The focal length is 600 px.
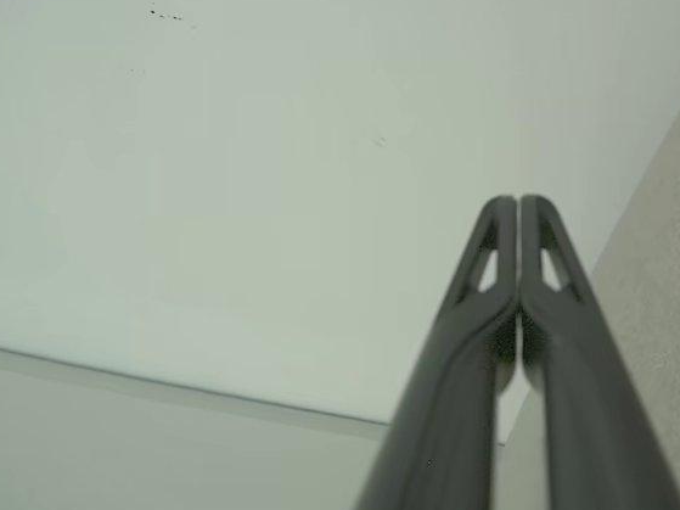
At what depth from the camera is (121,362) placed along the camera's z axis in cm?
120.2

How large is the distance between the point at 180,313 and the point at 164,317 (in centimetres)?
3.1

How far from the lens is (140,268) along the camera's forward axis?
3.380 feet

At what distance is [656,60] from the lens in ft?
1.80

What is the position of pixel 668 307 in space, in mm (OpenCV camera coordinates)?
(196, 35, 333)

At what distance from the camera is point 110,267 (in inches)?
41.25

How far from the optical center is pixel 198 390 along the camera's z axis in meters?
1.20

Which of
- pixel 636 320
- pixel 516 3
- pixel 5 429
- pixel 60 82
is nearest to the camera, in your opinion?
pixel 636 320

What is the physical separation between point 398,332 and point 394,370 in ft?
0.33

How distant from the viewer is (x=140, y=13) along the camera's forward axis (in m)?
0.72

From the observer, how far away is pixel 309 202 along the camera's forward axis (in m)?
0.84

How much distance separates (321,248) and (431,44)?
0.36m

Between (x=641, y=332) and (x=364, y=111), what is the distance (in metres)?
0.45

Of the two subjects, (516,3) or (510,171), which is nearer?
(516,3)

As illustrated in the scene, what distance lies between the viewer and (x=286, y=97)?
734 mm

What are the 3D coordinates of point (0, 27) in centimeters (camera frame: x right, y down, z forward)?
(-39.3, -27.2, 79.7)

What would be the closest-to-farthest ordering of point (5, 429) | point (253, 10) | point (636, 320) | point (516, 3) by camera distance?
point (636, 320) < point (516, 3) < point (253, 10) < point (5, 429)

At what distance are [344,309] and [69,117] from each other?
450 mm

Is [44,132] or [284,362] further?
[284,362]

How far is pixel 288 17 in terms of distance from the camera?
66.2cm

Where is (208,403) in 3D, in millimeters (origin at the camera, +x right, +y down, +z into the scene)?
(-214, 250, 1163)

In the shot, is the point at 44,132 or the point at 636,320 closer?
the point at 636,320

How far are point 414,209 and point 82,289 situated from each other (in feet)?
1.94
